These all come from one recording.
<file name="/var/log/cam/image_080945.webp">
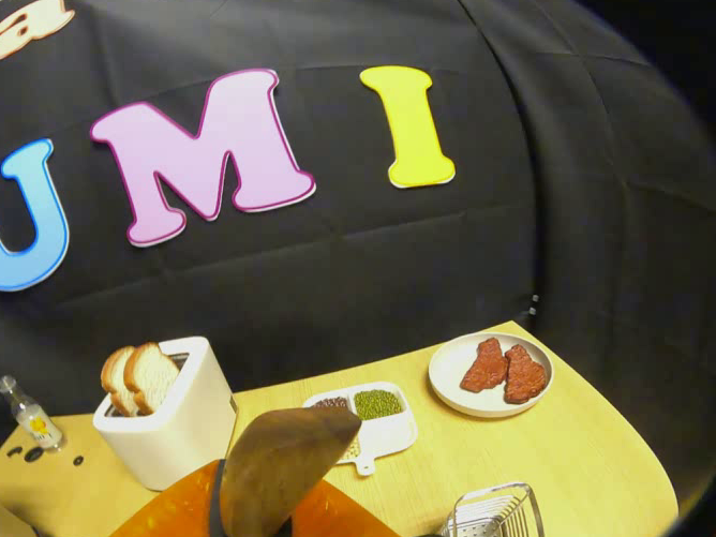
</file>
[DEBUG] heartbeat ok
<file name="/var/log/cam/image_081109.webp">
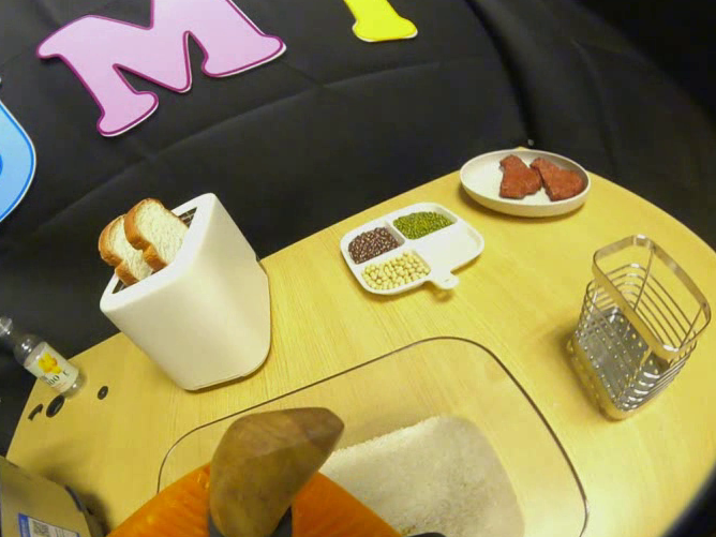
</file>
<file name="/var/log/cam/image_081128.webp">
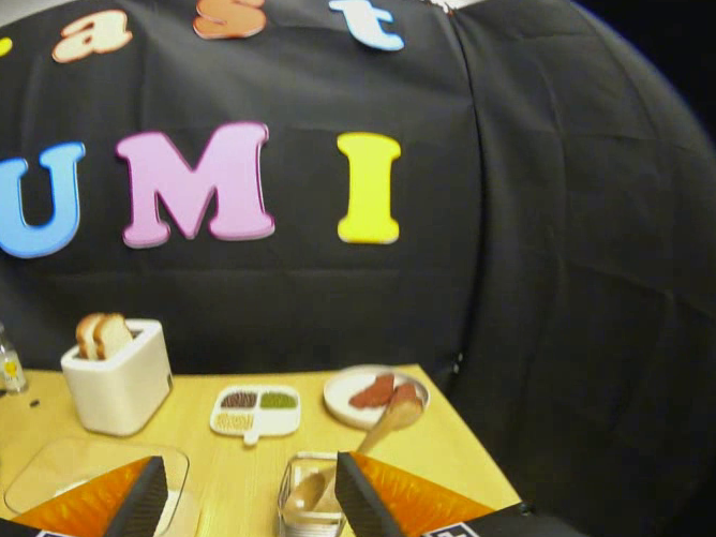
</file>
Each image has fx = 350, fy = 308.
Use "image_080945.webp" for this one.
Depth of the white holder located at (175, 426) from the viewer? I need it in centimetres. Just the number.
30.1

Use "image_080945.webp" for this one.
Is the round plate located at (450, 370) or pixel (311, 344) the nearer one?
round plate located at (450, 370)

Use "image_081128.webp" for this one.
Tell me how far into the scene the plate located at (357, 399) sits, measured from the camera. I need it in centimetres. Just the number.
61.8

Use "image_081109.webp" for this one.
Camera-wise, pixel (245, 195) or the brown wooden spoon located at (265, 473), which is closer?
brown wooden spoon located at (265, 473)

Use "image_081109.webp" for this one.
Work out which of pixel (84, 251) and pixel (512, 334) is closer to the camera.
pixel (512, 334)

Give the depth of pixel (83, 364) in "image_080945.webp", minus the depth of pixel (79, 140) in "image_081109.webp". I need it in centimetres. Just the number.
13.2

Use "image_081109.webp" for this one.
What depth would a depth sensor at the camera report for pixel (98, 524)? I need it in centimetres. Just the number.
18.7

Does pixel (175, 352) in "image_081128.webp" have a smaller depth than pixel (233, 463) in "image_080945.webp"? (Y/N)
N

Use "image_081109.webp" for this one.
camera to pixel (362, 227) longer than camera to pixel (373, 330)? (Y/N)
Y

